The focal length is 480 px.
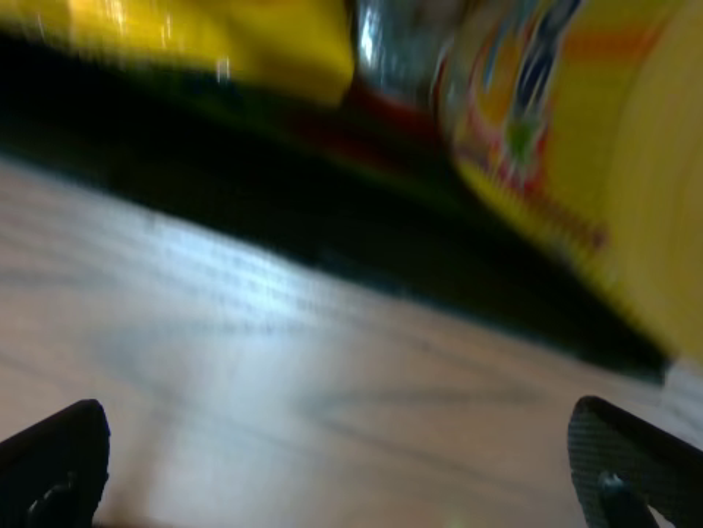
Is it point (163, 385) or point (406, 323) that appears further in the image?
point (163, 385)

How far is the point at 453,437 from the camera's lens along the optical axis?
236 millimetres

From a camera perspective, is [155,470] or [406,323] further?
[155,470]

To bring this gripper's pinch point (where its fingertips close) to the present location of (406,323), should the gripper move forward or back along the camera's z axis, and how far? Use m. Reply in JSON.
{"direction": "forward", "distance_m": 0.103}

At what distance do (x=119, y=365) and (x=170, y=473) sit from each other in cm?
8.2

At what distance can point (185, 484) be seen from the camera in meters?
0.268

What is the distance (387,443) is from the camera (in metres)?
0.240

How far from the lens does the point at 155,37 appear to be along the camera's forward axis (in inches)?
3.55

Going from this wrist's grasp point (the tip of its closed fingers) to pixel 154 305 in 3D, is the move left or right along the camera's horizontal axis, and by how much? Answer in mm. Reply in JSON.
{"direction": "left", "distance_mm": 79}

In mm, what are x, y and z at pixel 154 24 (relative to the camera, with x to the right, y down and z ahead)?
(-38, -46, 89)

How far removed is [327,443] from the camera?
24.2 cm

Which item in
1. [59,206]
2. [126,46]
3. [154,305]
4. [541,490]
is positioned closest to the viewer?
[126,46]

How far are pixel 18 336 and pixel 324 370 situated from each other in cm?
14.1

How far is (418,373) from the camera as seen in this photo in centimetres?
21.3

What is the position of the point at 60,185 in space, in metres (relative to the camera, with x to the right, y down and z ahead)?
(-0.107, -0.029, 0.169)

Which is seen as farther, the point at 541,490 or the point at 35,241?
the point at 541,490

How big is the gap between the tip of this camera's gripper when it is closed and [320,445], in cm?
16.0

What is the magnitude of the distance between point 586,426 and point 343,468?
0.187 meters

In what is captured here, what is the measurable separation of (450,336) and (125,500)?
0.224 meters

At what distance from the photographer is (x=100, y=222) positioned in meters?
0.177

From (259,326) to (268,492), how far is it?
4.82 inches

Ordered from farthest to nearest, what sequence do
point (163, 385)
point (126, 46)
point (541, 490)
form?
point (541, 490), point (163, 385), point (126, 46)

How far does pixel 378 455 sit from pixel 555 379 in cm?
9.6

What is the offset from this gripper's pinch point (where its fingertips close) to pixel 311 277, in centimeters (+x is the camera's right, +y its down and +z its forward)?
(-1.2, -2.9, 9.3)

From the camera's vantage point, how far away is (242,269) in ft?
0.612

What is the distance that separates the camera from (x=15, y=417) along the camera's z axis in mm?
242

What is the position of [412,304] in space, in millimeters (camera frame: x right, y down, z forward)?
(24, 16, 192)
